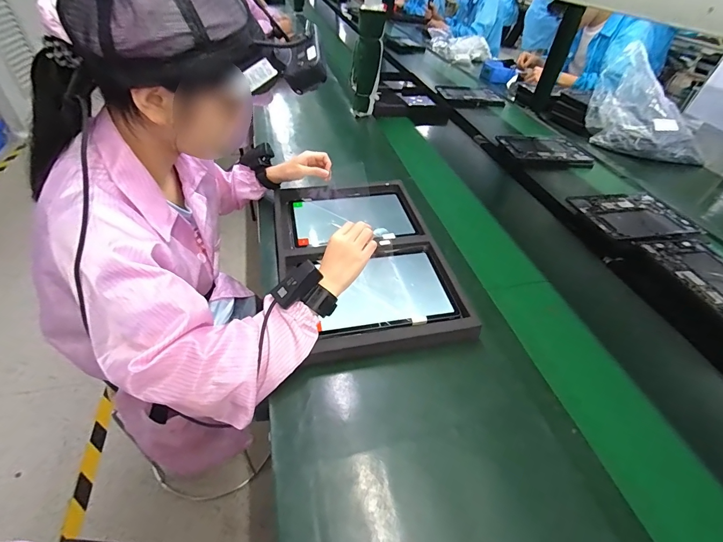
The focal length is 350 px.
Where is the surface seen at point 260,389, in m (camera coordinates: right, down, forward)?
(-0.134, 0.157, 0.468)

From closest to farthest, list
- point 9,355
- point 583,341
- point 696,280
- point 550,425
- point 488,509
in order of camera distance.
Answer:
point 488,509, point 550,425, point 583,341, point 696,280, point 9,355

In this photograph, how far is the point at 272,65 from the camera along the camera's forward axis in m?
0.42

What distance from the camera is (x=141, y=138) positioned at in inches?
16.88

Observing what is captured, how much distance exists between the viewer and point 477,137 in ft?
3.76

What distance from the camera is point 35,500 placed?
98.7 centimetres

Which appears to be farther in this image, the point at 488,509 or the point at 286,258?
the point at 286,258

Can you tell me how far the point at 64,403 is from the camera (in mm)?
1175

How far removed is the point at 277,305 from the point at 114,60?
12.40 inches

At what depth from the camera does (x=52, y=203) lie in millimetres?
419

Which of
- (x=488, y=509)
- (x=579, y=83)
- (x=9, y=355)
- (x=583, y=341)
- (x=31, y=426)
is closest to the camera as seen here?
(x=488, y=509)

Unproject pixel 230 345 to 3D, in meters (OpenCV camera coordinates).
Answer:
(-0.166, 0.095, 0.448)

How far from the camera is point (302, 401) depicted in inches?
18.88

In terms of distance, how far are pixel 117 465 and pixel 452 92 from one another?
5.769 feet

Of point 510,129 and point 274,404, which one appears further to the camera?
point 510,129

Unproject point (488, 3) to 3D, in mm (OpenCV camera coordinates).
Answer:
(785, -1654, 2183)

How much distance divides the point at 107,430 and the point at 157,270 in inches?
40.51

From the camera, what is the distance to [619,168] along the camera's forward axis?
3.807 ft

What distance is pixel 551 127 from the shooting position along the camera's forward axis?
4.359 ft

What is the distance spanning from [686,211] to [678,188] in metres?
0.08

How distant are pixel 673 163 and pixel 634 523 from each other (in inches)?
47.92

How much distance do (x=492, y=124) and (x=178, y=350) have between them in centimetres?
139.0
